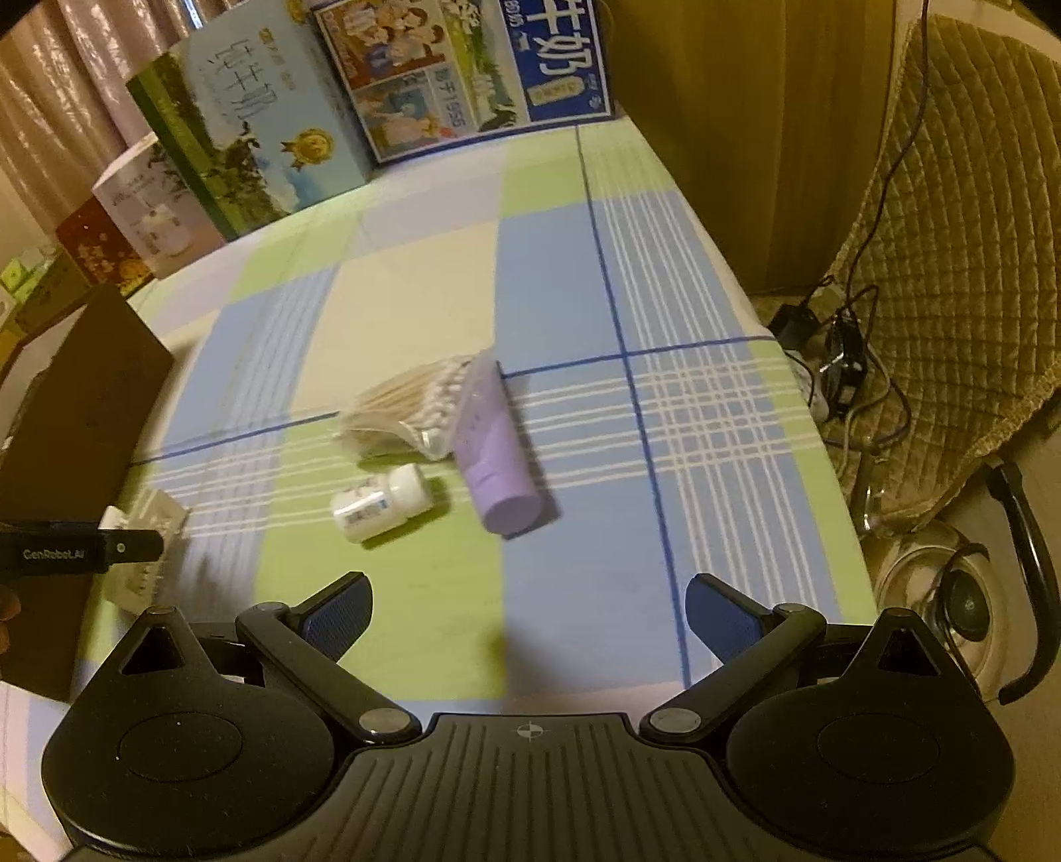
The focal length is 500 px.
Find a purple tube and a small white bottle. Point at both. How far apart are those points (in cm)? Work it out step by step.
Purple tube: at (488, 450), depth ≈ 22.9 cm
Small white bottle: at (384, 501), depth ≈ 23.2 cm
Gap across the image ≈ 5.6 cm
Depth gap = 23.2 - 22.9 = 0.3 cm
Straight-line distance = sqrt(gap across the image^2 + depth gap^2) = sqrt(5.6^2 + 0.3^2) = 5.6 cm
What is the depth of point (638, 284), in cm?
30.3
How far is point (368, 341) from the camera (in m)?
0.330
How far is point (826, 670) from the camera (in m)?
0.076
